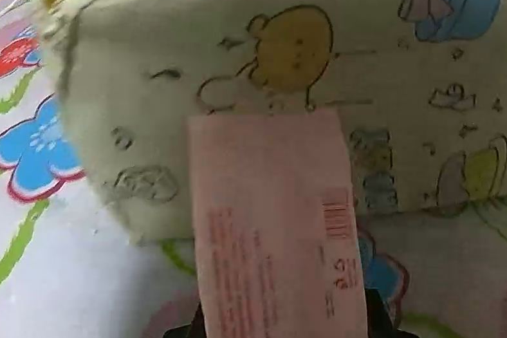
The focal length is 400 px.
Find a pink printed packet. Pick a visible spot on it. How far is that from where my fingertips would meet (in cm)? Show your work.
Where the fingertips would meet: pixel (287, 297), depth ≈ 13.1 cm
Pink printed packet: pixel (282, 294), depth ≈ 8.8 cm
Forward = object depth − fingertip depth = 8.8 − 13.1 = -4.3 cm
Right of the fingertips ≈ -0.1 cm
Down from the fingertips ≈ -1.2 cm
Distance = √(forward² + right² + down²) = √((-4.3)² + (-0.1)² + (-1.2)²) = 4.5 cm
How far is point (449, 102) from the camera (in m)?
0.10
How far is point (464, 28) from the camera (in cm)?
8.5
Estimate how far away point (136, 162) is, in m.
0.10
